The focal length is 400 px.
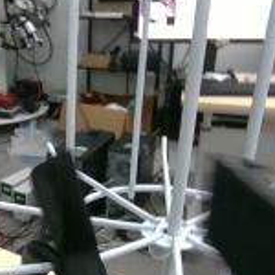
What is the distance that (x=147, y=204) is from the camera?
6.110 ft

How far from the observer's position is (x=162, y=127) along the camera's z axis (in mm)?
2701

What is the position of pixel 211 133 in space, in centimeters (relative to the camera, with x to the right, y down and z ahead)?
(29.7, -1.6, 178.3)

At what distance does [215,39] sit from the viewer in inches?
64.34

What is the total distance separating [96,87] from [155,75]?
567 millimetres

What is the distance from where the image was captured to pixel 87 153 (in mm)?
1682

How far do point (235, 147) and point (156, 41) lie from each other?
0.560 meters

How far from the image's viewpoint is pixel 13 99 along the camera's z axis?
118.69 inches

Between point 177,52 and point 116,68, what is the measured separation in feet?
1.454

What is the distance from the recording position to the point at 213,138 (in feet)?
5.875

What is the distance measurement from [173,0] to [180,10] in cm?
4.4

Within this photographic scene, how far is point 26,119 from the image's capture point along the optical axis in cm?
300.3

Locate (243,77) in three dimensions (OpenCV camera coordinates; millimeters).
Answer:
(397, -229, 1713)

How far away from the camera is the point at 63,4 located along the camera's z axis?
3378 mm

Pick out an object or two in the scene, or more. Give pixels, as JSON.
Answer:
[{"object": "black strap", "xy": [72, 250]}]
